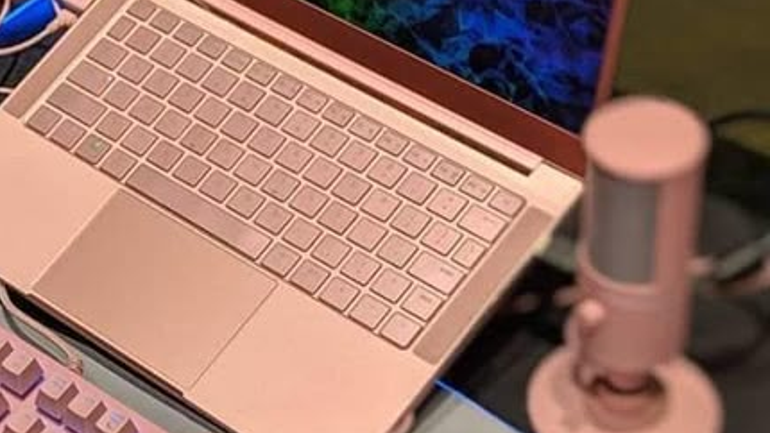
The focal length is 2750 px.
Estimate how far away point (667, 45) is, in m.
1.669
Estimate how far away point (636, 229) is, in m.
1.066
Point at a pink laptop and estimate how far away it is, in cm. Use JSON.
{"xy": [310, 67], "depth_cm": 151.7}
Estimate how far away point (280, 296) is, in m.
1.460
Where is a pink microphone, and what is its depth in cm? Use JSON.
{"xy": [633, 305], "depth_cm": 109.1}
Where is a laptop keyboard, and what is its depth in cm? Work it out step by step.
Position in the image: (278, 170)
Endpoints: (74, 67), (471, 271)
Apparent span = √((471 − 74)² + (271 − 67)²) = 446 px
True span ≈ 24.2 cm
Distance from the camera = focal length × true span / apparent span = 2750 × 24.2 / 446 = 149.2 cm
